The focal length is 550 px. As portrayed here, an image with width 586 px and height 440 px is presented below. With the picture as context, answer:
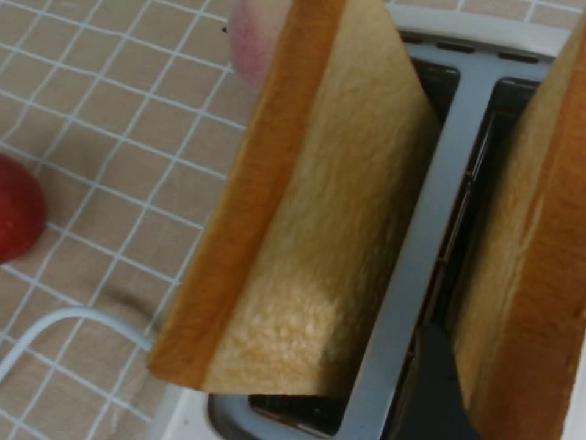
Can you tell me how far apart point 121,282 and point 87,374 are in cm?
6.4

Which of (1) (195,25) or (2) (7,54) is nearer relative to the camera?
(1) (195,25)

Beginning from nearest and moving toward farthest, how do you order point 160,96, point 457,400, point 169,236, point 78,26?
1. point 457,400
2. point 169,236
3. point 160,96
4. point 78,26

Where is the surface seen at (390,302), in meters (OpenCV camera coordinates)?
(0.032, 0.027, 0.177)

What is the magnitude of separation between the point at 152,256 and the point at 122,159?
0.088 m

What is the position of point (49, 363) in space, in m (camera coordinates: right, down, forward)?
(-0.165, 0.098, 0.395)

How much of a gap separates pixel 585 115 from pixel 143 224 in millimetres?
350

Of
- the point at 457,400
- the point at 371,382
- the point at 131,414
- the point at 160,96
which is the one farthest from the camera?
the point at 160,96

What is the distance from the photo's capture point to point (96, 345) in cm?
38.9

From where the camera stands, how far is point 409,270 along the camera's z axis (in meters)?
0.179

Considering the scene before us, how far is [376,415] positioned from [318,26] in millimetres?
111

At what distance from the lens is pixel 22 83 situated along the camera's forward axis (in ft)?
1.645

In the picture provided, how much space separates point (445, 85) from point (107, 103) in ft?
1.102

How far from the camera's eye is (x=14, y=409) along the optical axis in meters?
0.389

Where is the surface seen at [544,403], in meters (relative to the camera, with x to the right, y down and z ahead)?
(0.044, 0.032, 0.093)

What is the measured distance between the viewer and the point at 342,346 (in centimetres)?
17.8

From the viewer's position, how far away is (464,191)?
0.186 m

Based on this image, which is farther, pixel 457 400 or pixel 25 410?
pixel 25 410

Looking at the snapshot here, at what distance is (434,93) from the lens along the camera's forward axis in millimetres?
210

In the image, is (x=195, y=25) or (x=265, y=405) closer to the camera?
(x=265, y=405)

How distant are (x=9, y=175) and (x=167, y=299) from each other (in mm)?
132

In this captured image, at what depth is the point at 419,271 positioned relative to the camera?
0.178 meters

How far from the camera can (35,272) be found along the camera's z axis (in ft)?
1.396
